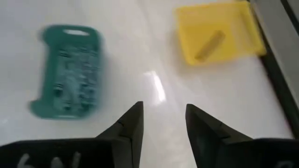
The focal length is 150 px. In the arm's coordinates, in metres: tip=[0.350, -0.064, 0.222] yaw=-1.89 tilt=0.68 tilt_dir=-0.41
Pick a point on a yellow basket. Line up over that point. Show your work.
Yellow basket: pixel (218, 30)
Spot straight below the gripper: (149, 124)
Gap right in the image ~ 0.151 m
Gap up in the image ~ 0.202 m
Image right, in the arm's axes = (cos(yaw), sin(yaw)) = (cos(-1.89), sin(-1.89)) = (-0.314, -0.949)
Image up, in the arm's axes = (-sin(yaw), cos(yaw)) = (0.949, -0.314)
Move = gap right * image right + gap up * image up = 0.151 * (-0.314, -0.949) + 0.202 * (0.949, -0.314) = (0.144, -0.207) m
Goal = tip + move = (0.350, -0.064) + (0.144, -0.207) = (0.494, -0.271) m
Length of the move = sqrt(0.144**2 + (-0.207)**2) = 0.252 m
Lined up already (within 0.02 m)? 0.252 >= 0.02, so no
